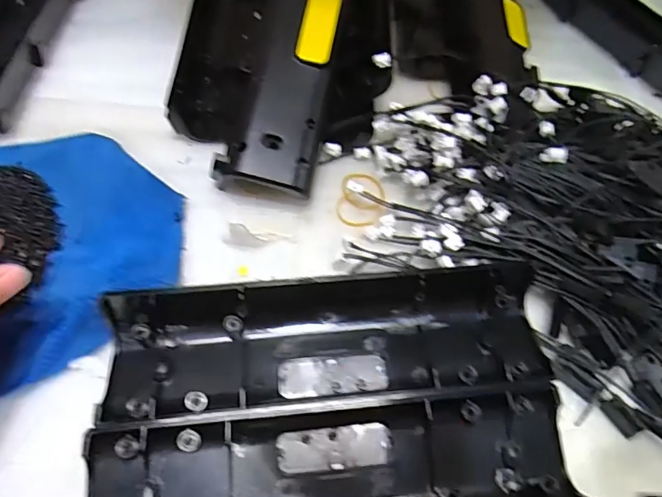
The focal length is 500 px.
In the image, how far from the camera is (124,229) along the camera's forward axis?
32.1cm

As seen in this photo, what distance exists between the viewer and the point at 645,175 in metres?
0.322

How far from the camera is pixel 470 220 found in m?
0.335

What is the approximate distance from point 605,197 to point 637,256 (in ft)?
0.140

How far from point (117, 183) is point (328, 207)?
0.139 metres

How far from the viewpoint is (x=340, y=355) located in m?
0.296

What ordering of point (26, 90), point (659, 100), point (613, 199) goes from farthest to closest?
point (659, 100) → point (26, 90) → point (613, 199)

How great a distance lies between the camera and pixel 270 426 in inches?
10.71

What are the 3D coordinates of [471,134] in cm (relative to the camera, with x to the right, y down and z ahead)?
(9.4, -7.6, 33.3)

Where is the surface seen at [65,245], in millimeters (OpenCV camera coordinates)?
(-166, -2, 318)

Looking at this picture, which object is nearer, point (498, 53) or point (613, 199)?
point (613, 199)

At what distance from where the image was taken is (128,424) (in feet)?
0.838

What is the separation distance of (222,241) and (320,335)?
0.303ft

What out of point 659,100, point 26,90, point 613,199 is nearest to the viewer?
point 613,199

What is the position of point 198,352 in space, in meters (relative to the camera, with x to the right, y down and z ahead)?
(-0.078, 0.061, 0.296)

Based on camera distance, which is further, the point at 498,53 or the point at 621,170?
the point at 498,53

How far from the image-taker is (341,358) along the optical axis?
0.295 metres

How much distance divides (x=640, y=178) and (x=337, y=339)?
0.224 m

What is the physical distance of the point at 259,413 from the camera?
0.863 feet

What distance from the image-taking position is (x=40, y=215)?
0.321 meters

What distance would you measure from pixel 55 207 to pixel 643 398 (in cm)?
38.1

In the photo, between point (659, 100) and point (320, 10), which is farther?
point (659, 100)

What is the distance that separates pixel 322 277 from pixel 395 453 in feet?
0.372
